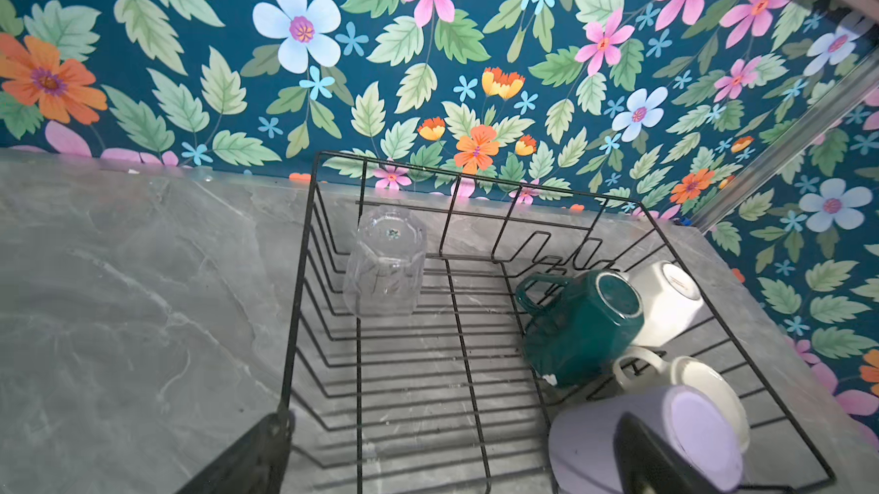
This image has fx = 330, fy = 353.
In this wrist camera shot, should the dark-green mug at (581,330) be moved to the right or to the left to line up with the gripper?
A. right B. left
B

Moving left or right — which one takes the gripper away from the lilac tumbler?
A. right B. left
B

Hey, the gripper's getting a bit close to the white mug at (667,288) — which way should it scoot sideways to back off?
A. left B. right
A

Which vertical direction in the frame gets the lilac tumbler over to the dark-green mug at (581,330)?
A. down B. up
B

